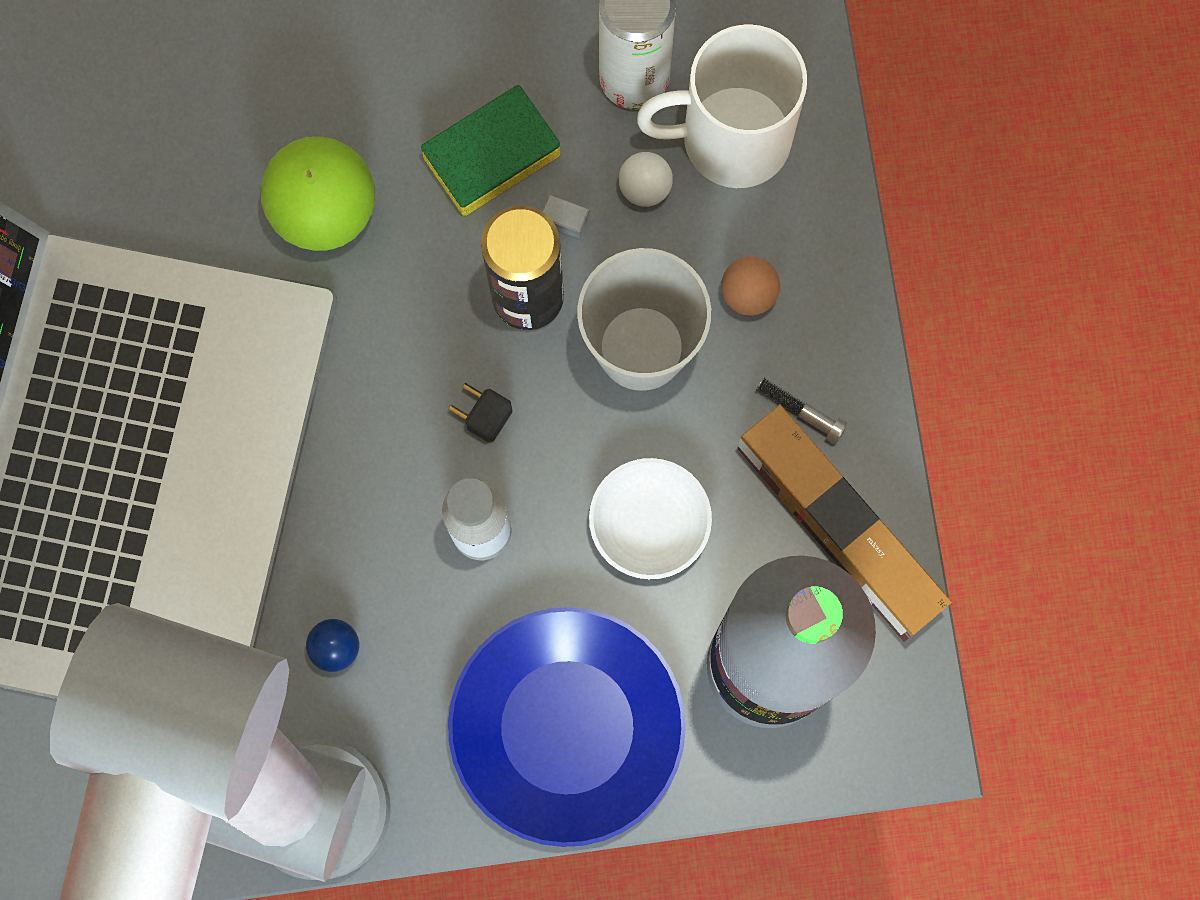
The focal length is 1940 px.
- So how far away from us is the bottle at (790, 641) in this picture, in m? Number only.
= 1.10
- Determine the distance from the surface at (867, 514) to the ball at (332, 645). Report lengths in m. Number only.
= 0.38
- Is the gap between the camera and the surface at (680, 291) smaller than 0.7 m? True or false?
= False
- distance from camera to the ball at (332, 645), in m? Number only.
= 1.34
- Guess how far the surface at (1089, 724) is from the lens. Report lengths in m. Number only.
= 2.04
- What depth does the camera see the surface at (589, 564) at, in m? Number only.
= 1.39
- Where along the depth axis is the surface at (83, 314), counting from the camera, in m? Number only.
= 1.42
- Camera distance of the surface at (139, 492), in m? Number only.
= 1.39
